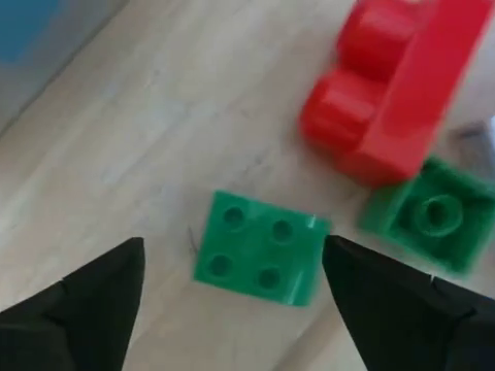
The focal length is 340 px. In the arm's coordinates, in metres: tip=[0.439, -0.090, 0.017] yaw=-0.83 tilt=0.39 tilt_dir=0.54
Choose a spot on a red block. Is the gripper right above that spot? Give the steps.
Red block: pixel (389, 88)
Spot straight below the gripper: (230, 246)
Error right in the picture ~ 0.044 m
Error up in the picture ~ 0.048 m
Picture right, in the arm's axes = (cos(yaw), sin(yaw)) = (cos(-0.83), sin(-0.83)) = (0.675, -0.738)
Picture up, in the arm's axes = (-sin(yaw), cos(yaw)) = (0.738, 0.675)
Move = error right * picture right + error up * picture up = 0.044 * (0.675, -0.738) + 0.048 * (0.738, 0.675) = (0.065, 0.000) m
Target = tip + move = (0.439, -0.090) + (0.065, 0.000) = (0.504, -0.090) m
Length of the move = sqrt(0.065**2 + 0.000**2) = 0.065 m
Lined up (within 0.02 m)? 0.065 >= 0.02, so no
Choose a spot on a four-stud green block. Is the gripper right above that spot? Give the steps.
Four-stud green block: pixel (261, 247)
Spot straight below the gripper: (230, 246)
Error right in the picture ~ 0.011 m
Error up in the picture ~ 0.000 m
Picture right, in the arm's axes = (cos(yaw), sin(yaw)) = (cos(-0.83), sin(-0.83)) = (0.675, -0.738)
Picture up, in the arm's axes = (-sin(yaw), cos(yaw)) = (0.738, 0.675)
Move = error right * picture right + error up * picture up = 0.011 * (0.675, -0.738) + 0.000 * (0.738, 0.675) = (0.007, -0.008) m
Target = tip + move = (0.439, -0.090) + (0.007, -0.008) = (0.446, -0.098) m
Length of the move = sqrt(0.007**2 + (-0.008)**2) = 0.011 m
Lined up (within 0.02 m)? 0.011 < 0.02, so yes
